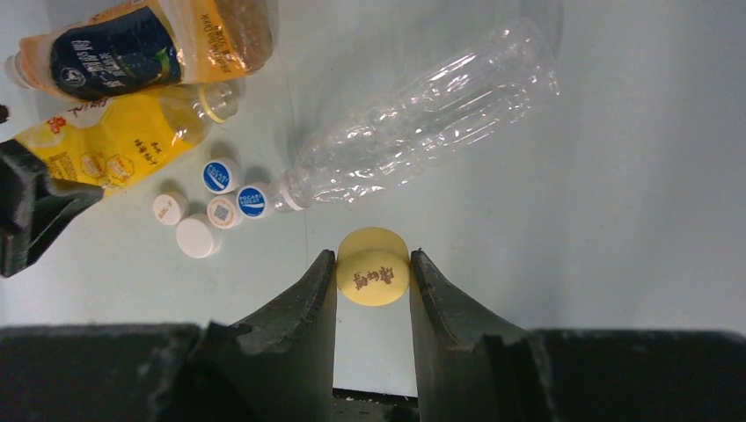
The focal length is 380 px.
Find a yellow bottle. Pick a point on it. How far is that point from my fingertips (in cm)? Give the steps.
Where the fingertips would meet: pixel (374, 257), depth ≈ 14.9 cm
Yellow bottle: pixel (105, 144), depth ≈ 29.7 cm
Ahead = object depth - fingertip depth = 29.7 - 14.9 = 14.8 cm
Right of the fingertips ≈ -21.4 cm
Down from the fingertips ≈ -7.1 cm
Total distance = √(ahead² + right² + down²) = √(14.8² + (-21.4)² + (-7.1)²) = 27.0 cm
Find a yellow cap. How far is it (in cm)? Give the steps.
Position in the image: (374, 252)
Edge pixels: (373, 228), (373, 305)
Size in the image = 305 - 228 = 77 px
Real size ≈ 2.7 cm
Depth = focal length · real size / size in the image = 380 · 2.7 / 77 = 13.3 cm
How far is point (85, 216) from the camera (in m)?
0.37
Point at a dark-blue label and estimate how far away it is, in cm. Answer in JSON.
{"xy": [113, 59], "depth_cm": 27.0}
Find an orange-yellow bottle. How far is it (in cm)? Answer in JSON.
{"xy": [154, 43], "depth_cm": 26.1}
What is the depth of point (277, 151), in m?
0.32
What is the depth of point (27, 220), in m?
0.21
